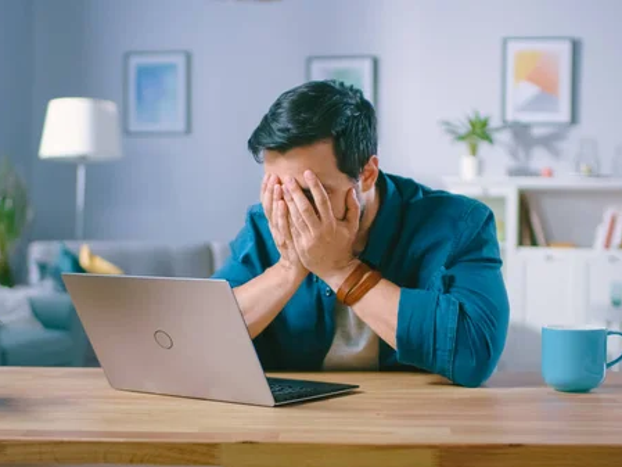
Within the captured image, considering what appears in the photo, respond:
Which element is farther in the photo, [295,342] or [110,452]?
[295,342]

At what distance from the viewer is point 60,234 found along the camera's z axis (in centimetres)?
586

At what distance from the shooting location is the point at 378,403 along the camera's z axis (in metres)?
1.19

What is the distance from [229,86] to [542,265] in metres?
2.17

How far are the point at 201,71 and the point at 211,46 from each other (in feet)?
0.54

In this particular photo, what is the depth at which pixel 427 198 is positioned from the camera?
1.65 meters

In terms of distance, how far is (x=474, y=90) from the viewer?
221 inches

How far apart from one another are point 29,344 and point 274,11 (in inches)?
110

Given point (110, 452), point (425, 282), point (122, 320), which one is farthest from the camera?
point (425, 282)

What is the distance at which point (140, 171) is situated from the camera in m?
5.82

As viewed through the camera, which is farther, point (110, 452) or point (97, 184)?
point (97, 184)

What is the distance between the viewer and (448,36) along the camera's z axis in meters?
5.64

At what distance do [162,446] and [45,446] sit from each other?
0.42 ft

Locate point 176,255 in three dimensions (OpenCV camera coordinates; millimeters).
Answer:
(-714, 118, 4940)

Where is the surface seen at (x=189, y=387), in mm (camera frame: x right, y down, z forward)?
(-161, 203, 1226)

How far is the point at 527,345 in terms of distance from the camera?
520 centimetres

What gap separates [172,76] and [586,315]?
112 inches

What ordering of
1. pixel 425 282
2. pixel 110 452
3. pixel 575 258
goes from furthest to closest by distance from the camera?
pixel 575 258 > pixel 425 282 > pixel 110 452

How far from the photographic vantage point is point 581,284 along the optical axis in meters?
5.19

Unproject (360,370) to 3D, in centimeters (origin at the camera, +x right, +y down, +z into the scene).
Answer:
(9, 24, 161)

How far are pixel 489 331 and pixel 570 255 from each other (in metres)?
3.98

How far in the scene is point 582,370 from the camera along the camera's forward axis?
127 centimetres

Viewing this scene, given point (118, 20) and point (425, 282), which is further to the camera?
point (118, 20)
